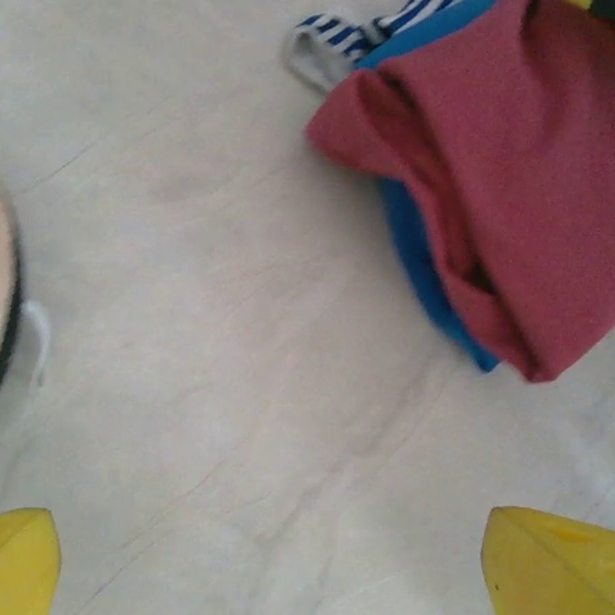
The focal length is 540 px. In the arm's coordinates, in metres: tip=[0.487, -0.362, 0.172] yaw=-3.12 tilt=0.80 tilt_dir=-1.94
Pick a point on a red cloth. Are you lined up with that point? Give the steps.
Red cloth: pixel (548, 137)
Going straight down, the gripper lands at: (139, 506)
Gap right in the picture ≈ 0.168 m
Gap up in the picture ≈ 0.165 m
Picture right, in the arm's axes = (cos(yaw), sin(yaw)) = (cos(-3.12), sin(-3.12)) = (-1.000, -0.022)
Picture up, in the arm's axes = (-sin(yaw), cos(yaw)) = (0.022, -1.000)
Move = gap right · picture right + gap up · picture up = 0.168 · (-1.000, -0.022) + 0.165 · (0.022, -1.000) = (-0.164, -0.169) m
Goal = tip + move = (0.487, -0.362) + (-0.164, -0.169) = (0.323, -0.531) m
Distance to move = √((-0.164)² + (-0.169)²) = 0.235 m
Lined up (within 0.02 m)? 0.235 ≥ 0.02, so no
